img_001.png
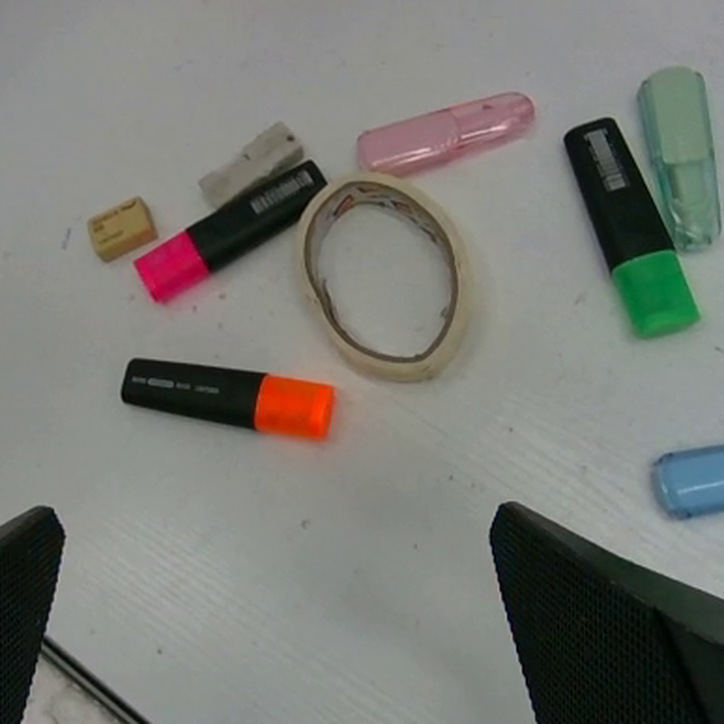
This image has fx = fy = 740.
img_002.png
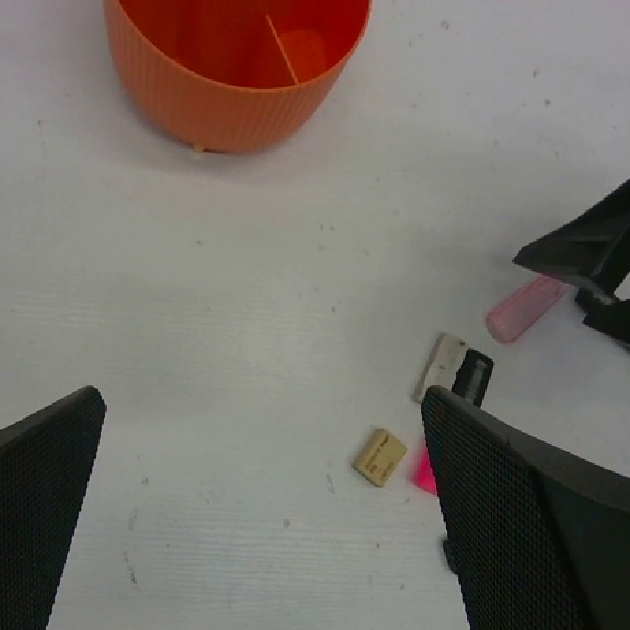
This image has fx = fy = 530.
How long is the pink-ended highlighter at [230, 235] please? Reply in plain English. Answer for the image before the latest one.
Around 0.104 m, longest side.
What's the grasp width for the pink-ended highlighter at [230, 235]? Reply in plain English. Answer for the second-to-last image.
Roughly 0.025 m.
